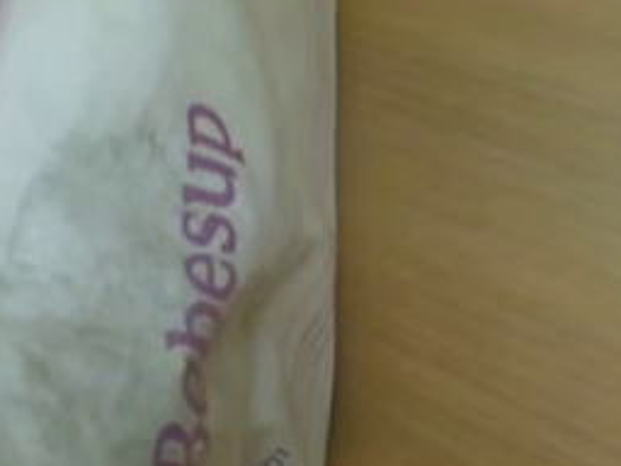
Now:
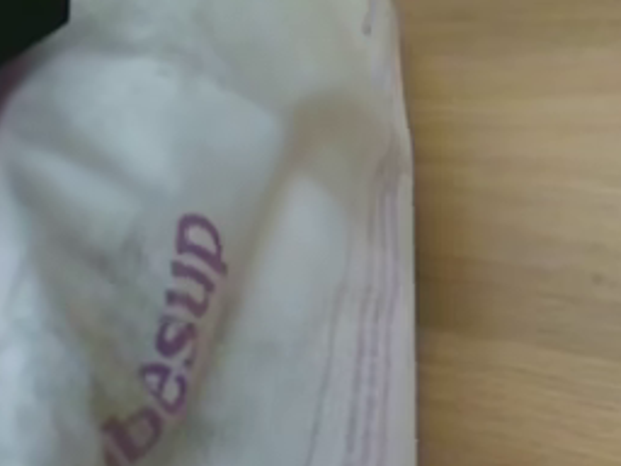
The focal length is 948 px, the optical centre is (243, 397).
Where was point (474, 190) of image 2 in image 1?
out of view
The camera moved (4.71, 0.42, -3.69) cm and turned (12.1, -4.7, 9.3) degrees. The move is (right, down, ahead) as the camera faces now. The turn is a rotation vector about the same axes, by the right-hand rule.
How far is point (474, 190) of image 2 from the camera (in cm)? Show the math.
Same point in image 1: out of view, so can't triangulate
Estimated depth: about 20.3 cm
